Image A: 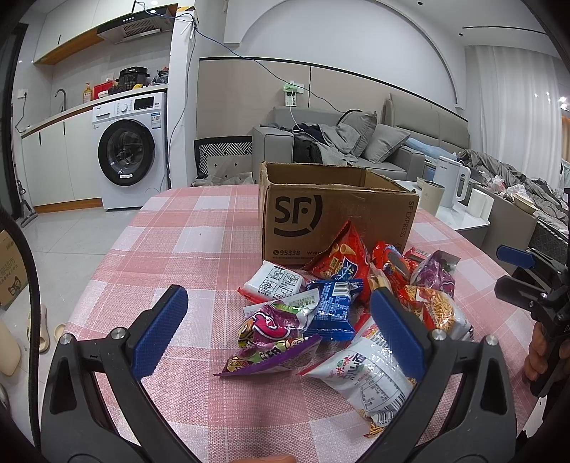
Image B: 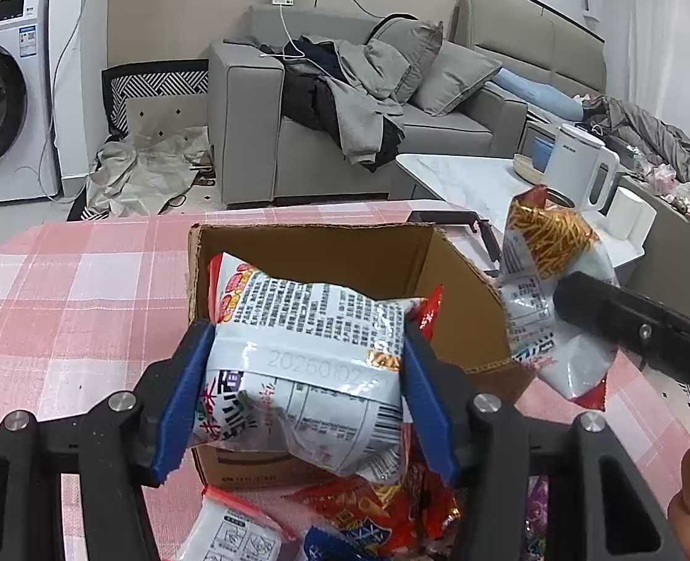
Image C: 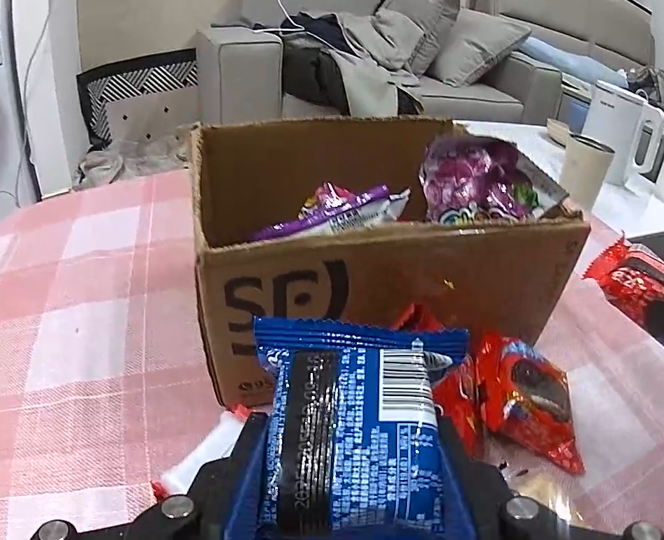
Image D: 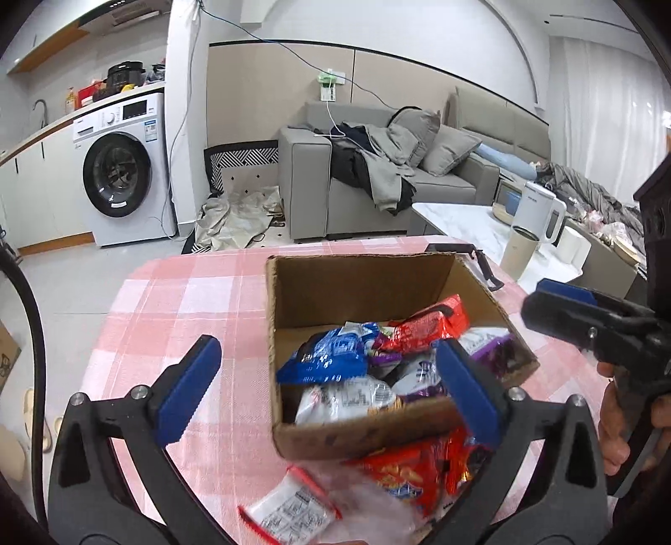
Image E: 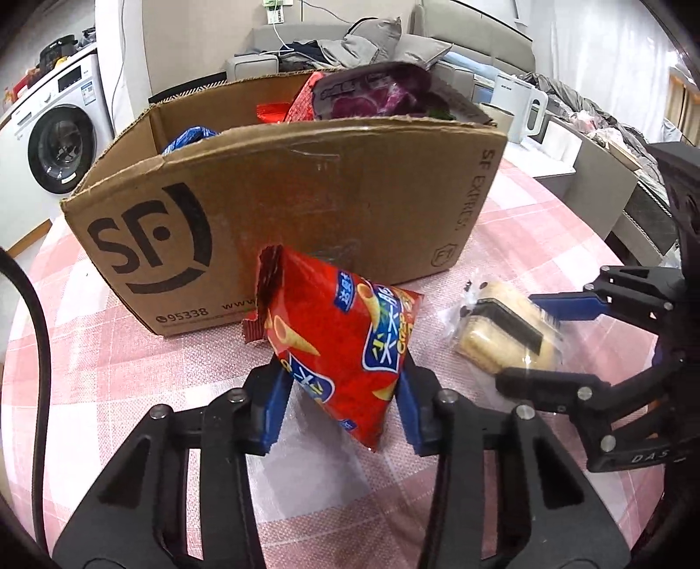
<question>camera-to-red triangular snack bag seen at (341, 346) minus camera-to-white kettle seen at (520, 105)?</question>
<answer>Estimated -0.623 m.</answer>
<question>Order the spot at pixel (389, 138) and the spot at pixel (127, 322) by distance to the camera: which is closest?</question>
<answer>The spot at pixel (389, 138) is in front.</answer>
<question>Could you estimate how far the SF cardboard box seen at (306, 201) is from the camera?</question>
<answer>That's 0.105 m.</answer>
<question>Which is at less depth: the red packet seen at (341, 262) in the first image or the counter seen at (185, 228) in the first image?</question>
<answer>The red packet is nearer.</answer>
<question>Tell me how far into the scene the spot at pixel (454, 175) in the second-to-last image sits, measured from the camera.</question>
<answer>I'd say 1.941 m.</answer>
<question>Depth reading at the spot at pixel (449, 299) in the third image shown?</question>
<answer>0.248 m or so.</answer>
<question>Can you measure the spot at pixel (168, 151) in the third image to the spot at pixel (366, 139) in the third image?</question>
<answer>Roughly 2.032 m.</answer>
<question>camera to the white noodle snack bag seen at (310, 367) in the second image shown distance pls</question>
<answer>0.101 m, roughly.</answer>
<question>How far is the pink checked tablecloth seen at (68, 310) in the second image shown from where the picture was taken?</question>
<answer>0.342 m or so.</answer>
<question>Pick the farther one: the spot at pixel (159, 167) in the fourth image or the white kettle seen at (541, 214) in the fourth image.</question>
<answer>The spot at pixel (159, 167) in the fourth image is the farther one.</answer>
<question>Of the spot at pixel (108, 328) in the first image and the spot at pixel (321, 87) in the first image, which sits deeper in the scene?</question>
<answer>The spot at pixel (321, 87) in the first image sits farther back.</answer>
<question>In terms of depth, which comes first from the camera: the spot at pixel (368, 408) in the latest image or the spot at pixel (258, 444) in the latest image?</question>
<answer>It looks like the spot at pixel (258, 444) in the latest image is nearer.</answer>
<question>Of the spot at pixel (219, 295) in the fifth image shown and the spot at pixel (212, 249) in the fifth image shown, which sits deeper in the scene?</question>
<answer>The more distant is the spot at pixel (219, 295) in the fifth image shown.</answer>
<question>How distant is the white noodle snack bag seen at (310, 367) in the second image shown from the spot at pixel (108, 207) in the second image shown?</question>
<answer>Straight line: 1.725 m.</answer>
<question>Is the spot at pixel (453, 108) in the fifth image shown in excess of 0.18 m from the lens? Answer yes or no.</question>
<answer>no</answer>
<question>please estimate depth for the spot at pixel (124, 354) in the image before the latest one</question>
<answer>Looks like 0.265 m.</answer>
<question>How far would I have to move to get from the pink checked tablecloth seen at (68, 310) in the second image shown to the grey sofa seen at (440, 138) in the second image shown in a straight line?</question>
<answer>My estimate is 1.726 m.</answer>
